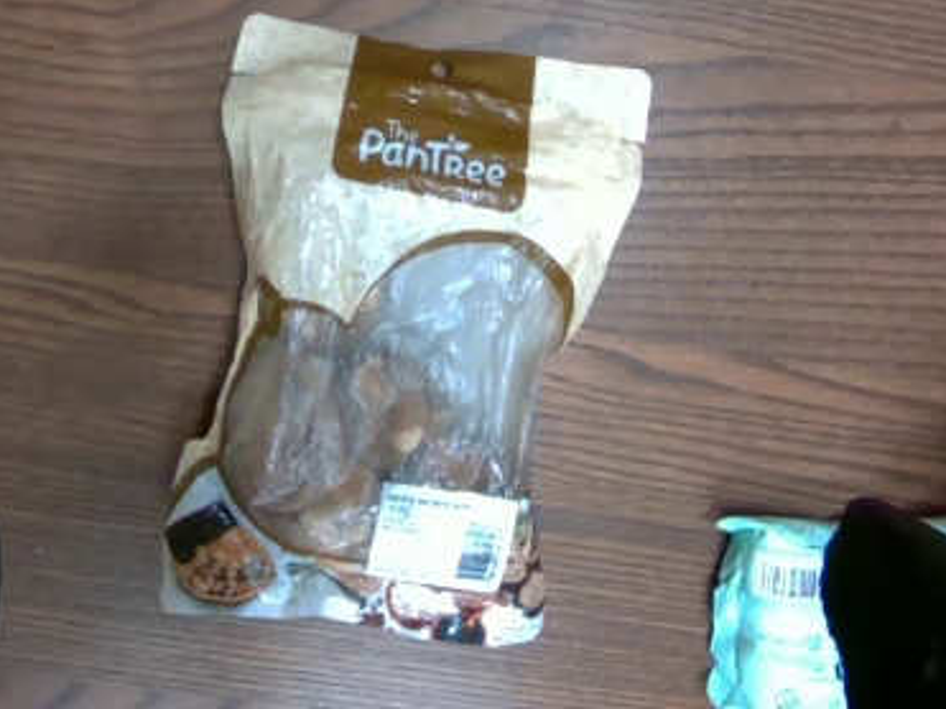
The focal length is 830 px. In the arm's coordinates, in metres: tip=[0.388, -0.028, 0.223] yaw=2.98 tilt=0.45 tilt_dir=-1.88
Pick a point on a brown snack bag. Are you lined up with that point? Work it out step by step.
Brown snack bag: pixel (439, 164)
Spot straight below the gripper: (344, 343)
Error right in the image ≈ 0.033 m
Error up in the image ≈ 0.064 m
Image right, in the arm's axes = (cos(yaw), sin(yaw)) = (cos(2.98), sin(2.98)) = (-0.987, 0.161)
Image up, in the arm's axes = (-sin(yaw), cos(yaw)) = (-0.161, -0.987)
Move = error right × image right + error up × image up = 0.033 × (-0.987, 0.161) + 0.064 × (-0.161, -0.987) = (-0.043, -0.058) m
Goal = tip + move = (0.388, -0.028) + (-0.043, -0.058) = (0.345, -0.086) m
Length of the move = √((-0.043)² + (-0.058)²) = 0.072 m
Lined up (within 0.02 m)? 0.072 ≥ 0.02, so no
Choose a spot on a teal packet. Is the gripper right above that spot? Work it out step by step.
Teal packet: pixel (773, 649)
Spot straight below the gripper: (344, 343)
Error right in the image ≈ 0.165 m
Error up in the image ≈ -0.118 m
Image right, in the arm's axes = (cos(yaw), sin(yaw)) = (cos(2.98), sin(2.98)) = (-0.987, 0.161)
Image up, in the arm's axes = (-sin(yaw), cos(yaw)) = (-0.161, -0.987)
Move = error right × image right + error up × image up = 0.165 × (-0.987, 0.161) + (-0.118) × (-0.161, -0.987) = (-0.144, 0.143) m
Goal = tip + move = (0.388, -0.028) + (-0.144, 0.143) = (0.244, 0.115) m
Length of the move = √((-0.144)² + 0.143²) = 0.203 m
Lined up (within 0.02 m)? 0.203 ≥ 0.02, so no
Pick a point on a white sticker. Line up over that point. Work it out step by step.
White sticker: pixel (444, 529)
Spot straight below the gripper: (344, 343)
Error right in the image ≈ 0.036 m
Error up in the image ≈ -0.066 m
Image right, in the arm's axes = (cos(yaw), sin(yaw)) = (cos(2.98), sin(2.98)) = (-0.987, 0.161)
Image up, in the arm's axes = (-sin(yaw), cos(yaw)) = (-0.161, -0.987)
Move = error right × image right + error up × image up = 0.036 × (-0.987, 0.161) + (-0.066) × (-0.161, -0.987) = (-0.025, 0.071) m
Goal = tip + move = (0.388, -0.028) + (-0.025, 0.071) = (0.363, 0.043) m
Length of the move = √((-0.025)² + 0.071²) = 0.075 m
Lined up before moving (within 0.02 m)? 0.075 ≥ 0.02, so no
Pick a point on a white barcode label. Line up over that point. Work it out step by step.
White barcode label: pixel (784, 580)
Spot straight below the gripper: (344, 343)
Error right in the image ≈ 0.170 m
Error up in the image ≈ -0.092 m
Image right, in the arm's axes = (cos(yaw), sin(yaw)) = (cos(2.98), sin(2.98)) = (-0.987, 0.161)
Image up, in the arm's axes = (-sin(yaw), cos(yaw)) = (-0.161, -0.987)
Move = error right × image right + error up × image up = 0.170 × (-0.987, 0.161) + (-0.092) × (-0.161, -0.987) = (-0.153, 0.118) m
Goal = tip + move = (0.388, -0.028) + (-0.153, 0.118) = (0.235, 0.090) m
Length of the move = √((-0.153)² + 0.118²) = 0.193 m
Lined up before moving (within 0.02 m)? 0.193 ≥ 0.02, so no
